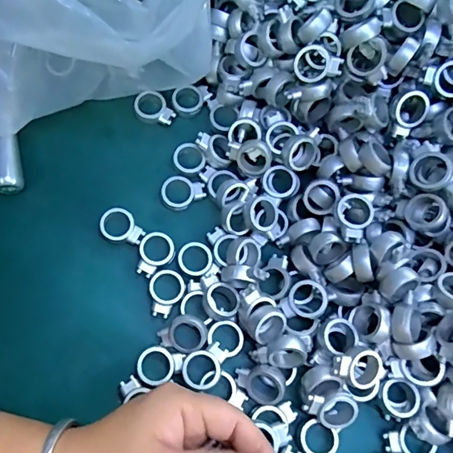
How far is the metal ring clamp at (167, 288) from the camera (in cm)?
31.5
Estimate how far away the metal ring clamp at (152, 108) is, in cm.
35.4
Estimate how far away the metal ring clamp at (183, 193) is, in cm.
33.7
